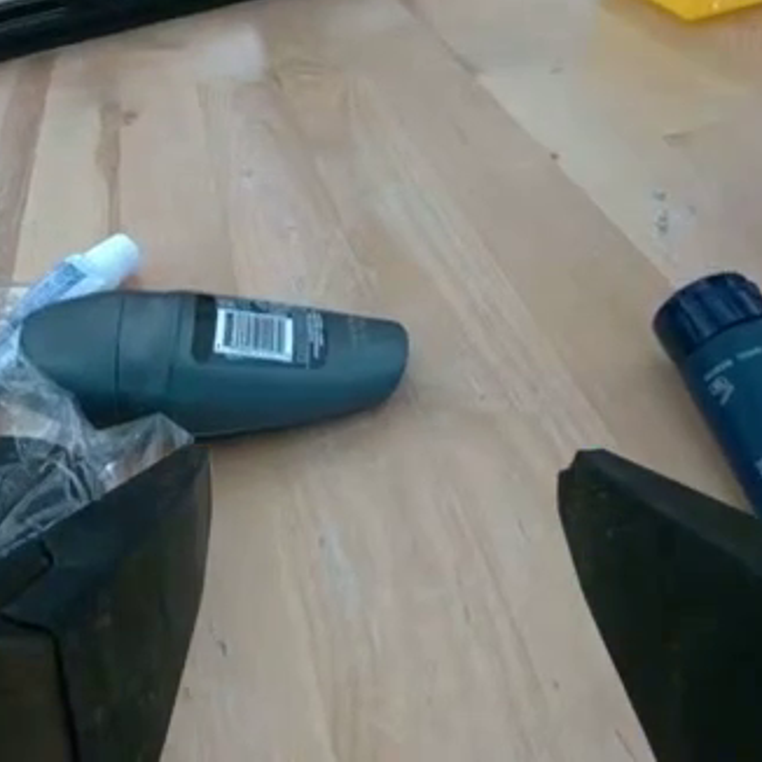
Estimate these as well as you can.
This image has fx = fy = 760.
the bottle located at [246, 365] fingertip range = 11 centimetres.
